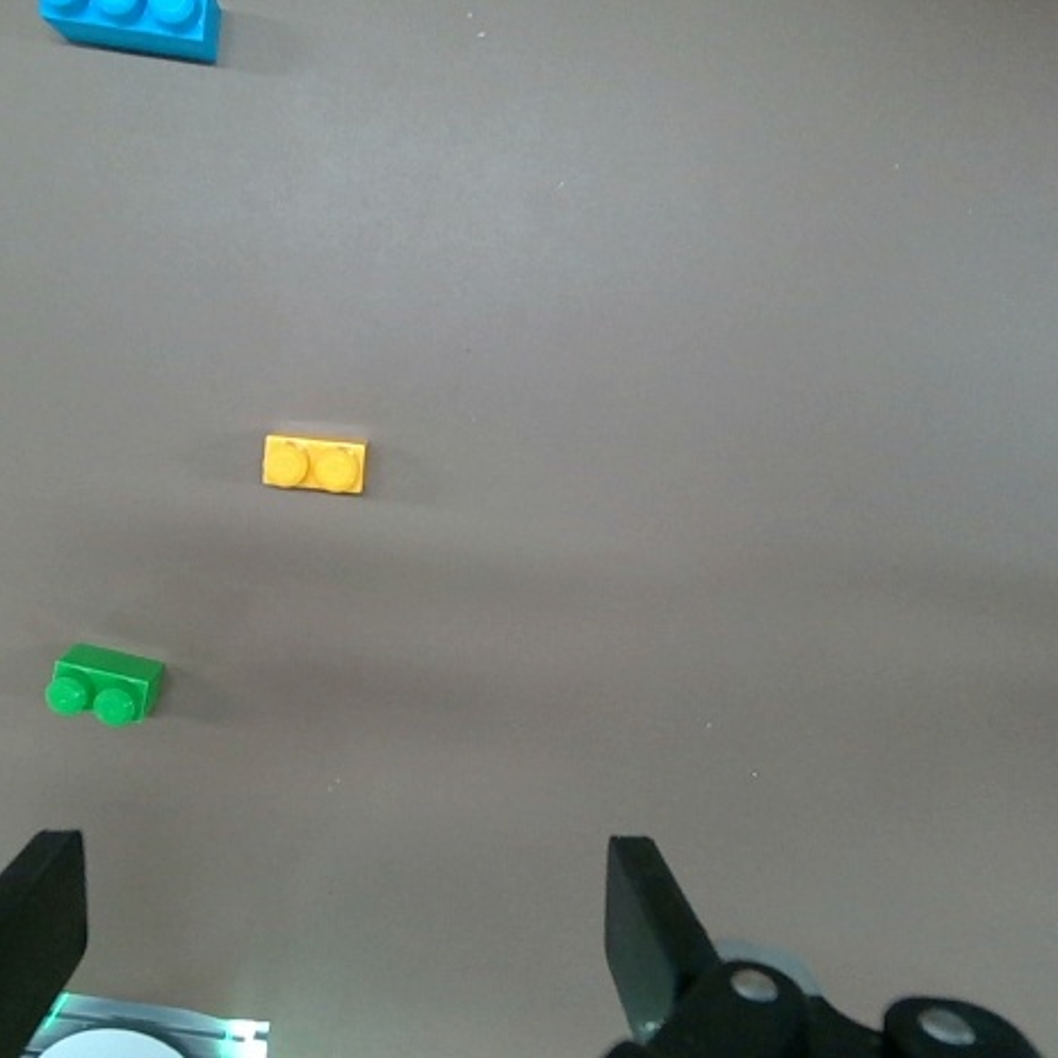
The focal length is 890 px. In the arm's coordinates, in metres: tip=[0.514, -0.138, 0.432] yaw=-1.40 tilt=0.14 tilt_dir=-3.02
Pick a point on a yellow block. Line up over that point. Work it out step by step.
Yellow block: at (295, 464)
Spot straight below the gripper: (394, 466)
Error right in the image ~ -0.059 m
Error up in the image ~ 0.010 m
Image right, in the arm's axes = (cos(yaw), sin(yaw)) = (cos(-1.40), sin(-1.40)) = (0.170, -0.985)
Image up, in the arm's axes = (-sin(yaw), cos(yaw)) = (0.985, 0.170)
Move = error right * image right + error up * image up = -0.059 * (0.170, -0.985) + 0.010 * (0.985, 0.170) = (0.000, 0.060) m
New position = tip + move = (0.514, -0.138) + (0.000, 0.060) = (0.514, -0.078) m
Distance to move = sqrt(0.000**2 + 0.060**2) = 0.060 m
Lined up before the move (within 0.02 m)? 0.060 >= 0.02, so no
